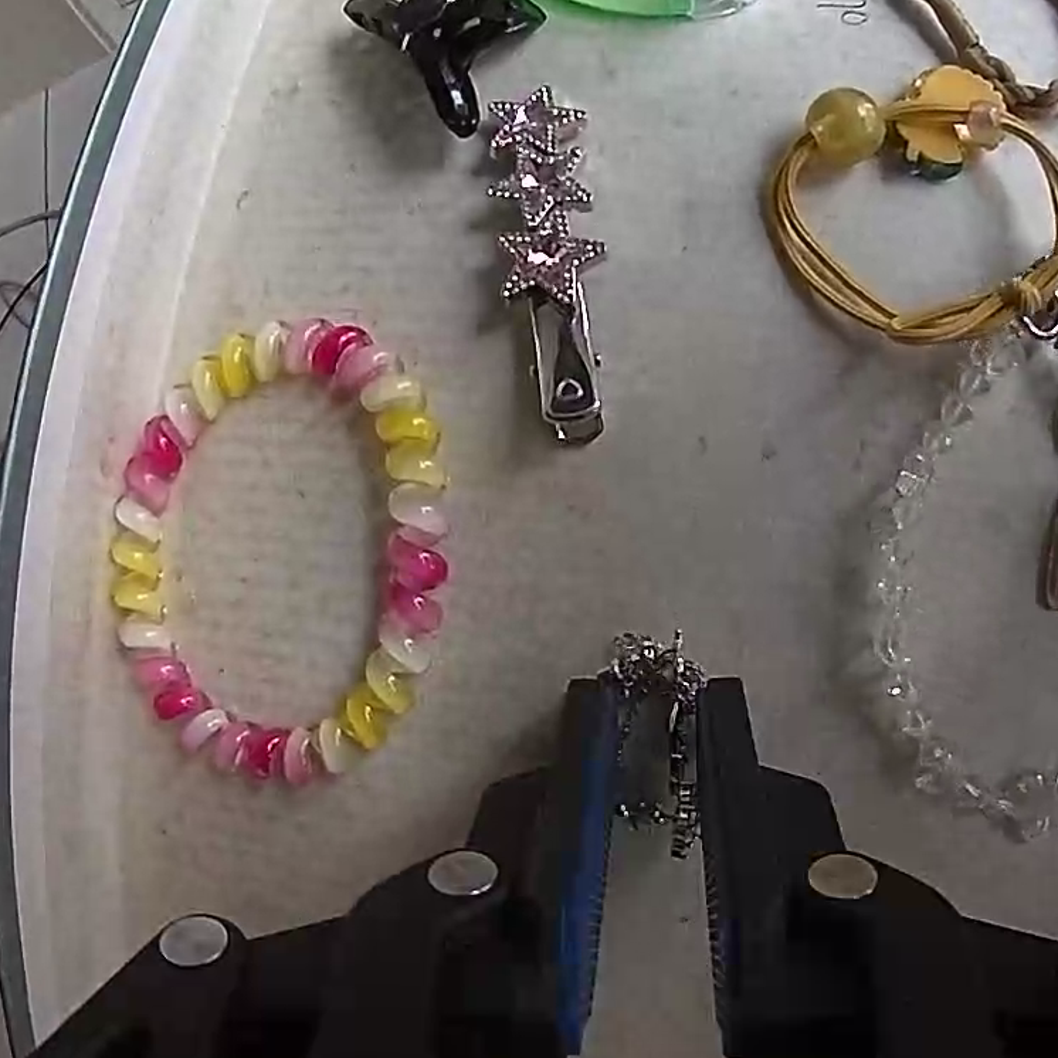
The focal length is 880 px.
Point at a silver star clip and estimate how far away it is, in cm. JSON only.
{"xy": [543, 180], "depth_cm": 13.6}
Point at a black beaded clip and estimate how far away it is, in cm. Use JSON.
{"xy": [455, 14], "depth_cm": 13.4}
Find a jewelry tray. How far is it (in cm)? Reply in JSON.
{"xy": [267, 162], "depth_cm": 14.6}
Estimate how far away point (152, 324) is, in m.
0.136
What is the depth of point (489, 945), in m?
0.073
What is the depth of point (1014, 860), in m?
0.129
